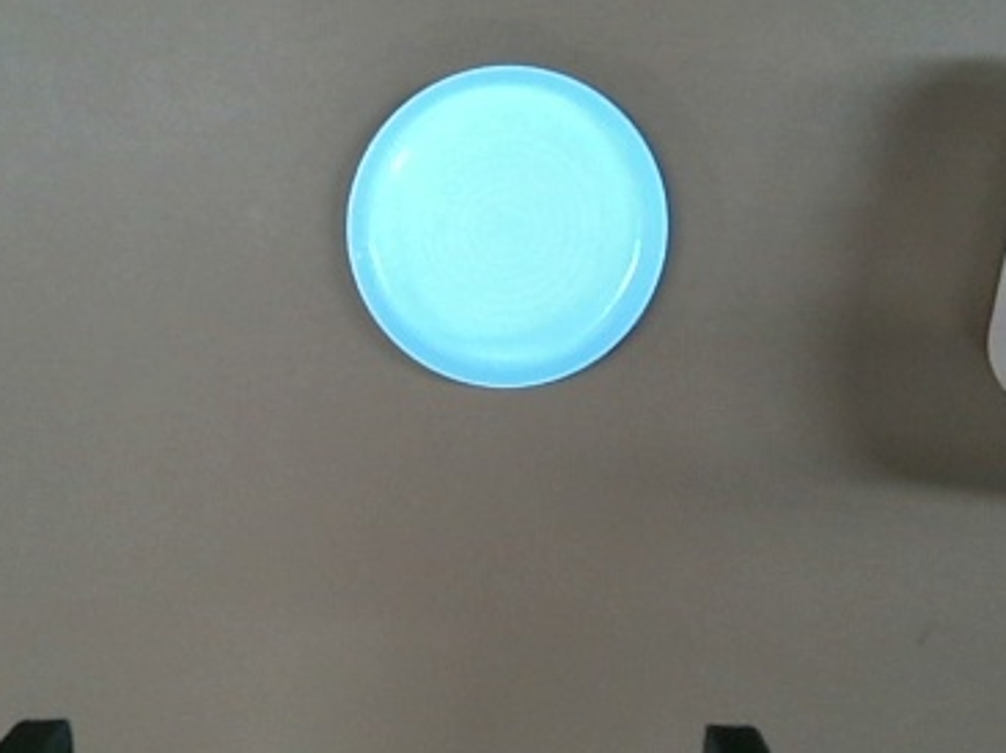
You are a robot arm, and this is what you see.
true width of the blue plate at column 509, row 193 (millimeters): 186
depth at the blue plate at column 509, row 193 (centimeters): 62.6
